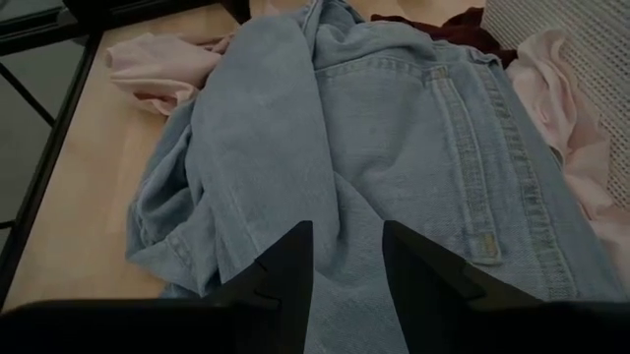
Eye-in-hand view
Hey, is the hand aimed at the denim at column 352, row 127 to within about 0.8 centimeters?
No

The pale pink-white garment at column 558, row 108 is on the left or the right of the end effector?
Right

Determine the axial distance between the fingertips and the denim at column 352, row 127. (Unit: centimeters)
11.2 centimeters

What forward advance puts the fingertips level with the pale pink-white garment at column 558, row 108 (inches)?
4.6 inches

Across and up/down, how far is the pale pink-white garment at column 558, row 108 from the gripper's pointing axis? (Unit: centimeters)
Right: 14.9 centimeters and up: 2.6 centimeters

